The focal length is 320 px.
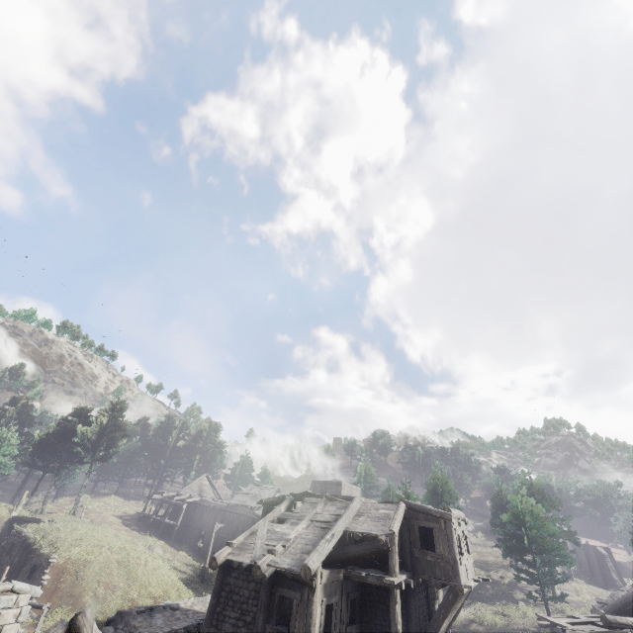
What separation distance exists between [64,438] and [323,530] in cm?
4170

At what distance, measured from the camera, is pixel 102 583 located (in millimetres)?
21500

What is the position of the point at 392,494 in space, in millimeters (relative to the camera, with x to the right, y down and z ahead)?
(10093, 23682, 42219)

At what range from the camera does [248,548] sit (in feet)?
48.8

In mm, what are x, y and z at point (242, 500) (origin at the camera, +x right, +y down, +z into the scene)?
(-9691, 24260, 41625)

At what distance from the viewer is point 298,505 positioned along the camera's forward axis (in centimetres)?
1983

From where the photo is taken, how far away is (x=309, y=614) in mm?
12172

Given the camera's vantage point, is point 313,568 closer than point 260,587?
Yes

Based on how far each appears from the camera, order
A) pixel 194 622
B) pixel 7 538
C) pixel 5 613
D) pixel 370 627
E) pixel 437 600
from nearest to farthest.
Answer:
1. pixel 5 613
2. pixel 370 627
3. pixel 437 600
4. pixel 194 622
5. pixel 7 538

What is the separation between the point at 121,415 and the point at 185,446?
21.2m

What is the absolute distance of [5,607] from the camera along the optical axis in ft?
39.3

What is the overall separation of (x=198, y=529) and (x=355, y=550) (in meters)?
35.2

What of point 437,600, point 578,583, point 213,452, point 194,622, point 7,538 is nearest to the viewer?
point 437,600

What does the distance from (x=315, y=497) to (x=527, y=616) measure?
2403 centimetres

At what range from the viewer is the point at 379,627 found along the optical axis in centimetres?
1459

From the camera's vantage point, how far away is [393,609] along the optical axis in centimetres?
1298

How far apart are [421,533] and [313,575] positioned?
26.0ft

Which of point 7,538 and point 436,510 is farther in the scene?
point 7,538

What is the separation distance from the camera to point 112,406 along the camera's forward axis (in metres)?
43.9

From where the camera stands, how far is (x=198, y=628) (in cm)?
1889

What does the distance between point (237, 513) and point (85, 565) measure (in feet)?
68.3

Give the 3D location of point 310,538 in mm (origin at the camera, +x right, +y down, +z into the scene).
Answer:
(-303, 10452, 14898)

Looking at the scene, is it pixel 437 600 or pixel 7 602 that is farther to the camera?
pixel 437 600
